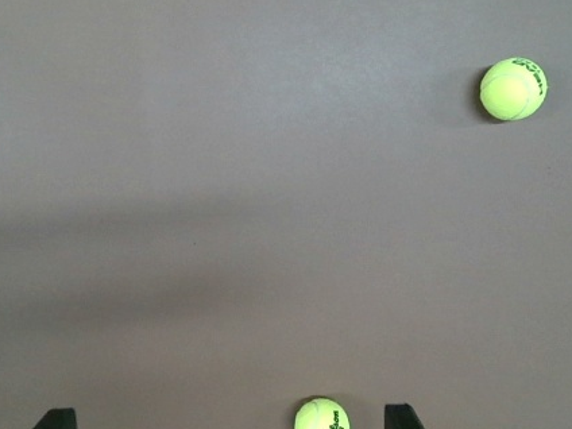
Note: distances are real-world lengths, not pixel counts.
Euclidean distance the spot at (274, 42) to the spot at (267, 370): 39.8 centimeters
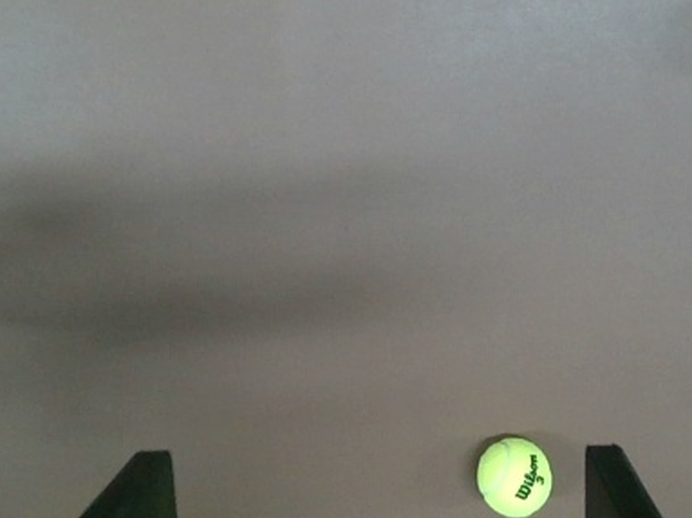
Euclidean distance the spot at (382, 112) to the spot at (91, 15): 26.4 centimeters
